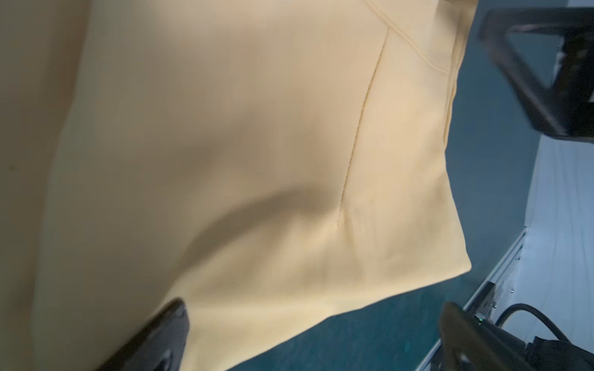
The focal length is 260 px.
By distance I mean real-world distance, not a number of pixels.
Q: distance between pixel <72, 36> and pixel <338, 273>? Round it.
5 in
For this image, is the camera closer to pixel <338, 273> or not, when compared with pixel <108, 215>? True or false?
False
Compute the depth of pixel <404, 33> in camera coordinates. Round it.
5 in
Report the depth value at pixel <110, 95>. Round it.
3 in
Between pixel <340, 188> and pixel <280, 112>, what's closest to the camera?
Pixel <280, 112>
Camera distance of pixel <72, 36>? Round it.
3 in
